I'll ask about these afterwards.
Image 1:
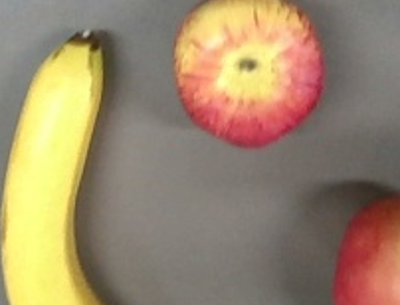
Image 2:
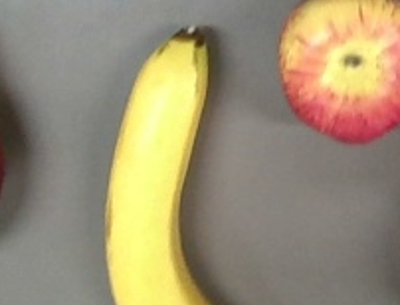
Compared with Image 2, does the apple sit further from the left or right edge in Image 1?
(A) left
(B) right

B

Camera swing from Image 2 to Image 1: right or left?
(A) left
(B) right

B

